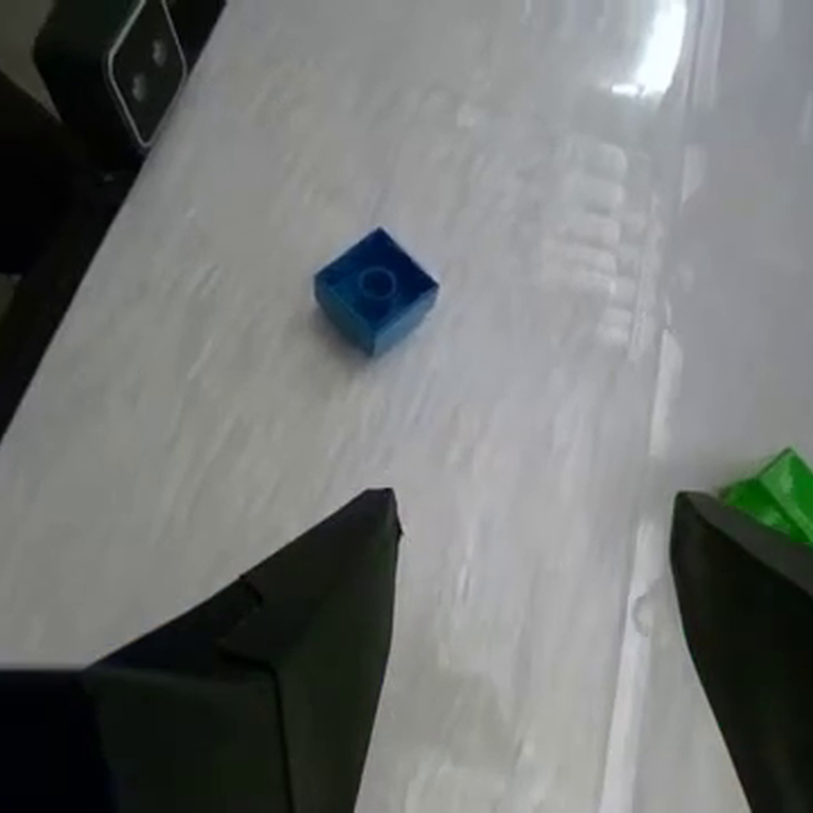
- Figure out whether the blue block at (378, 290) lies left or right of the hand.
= left
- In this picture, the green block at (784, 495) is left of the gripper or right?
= right
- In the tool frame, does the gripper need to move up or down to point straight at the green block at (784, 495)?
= down
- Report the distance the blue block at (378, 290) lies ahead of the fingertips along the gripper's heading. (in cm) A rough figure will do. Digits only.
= 16
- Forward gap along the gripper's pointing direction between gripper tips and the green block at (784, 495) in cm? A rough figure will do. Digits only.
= 13
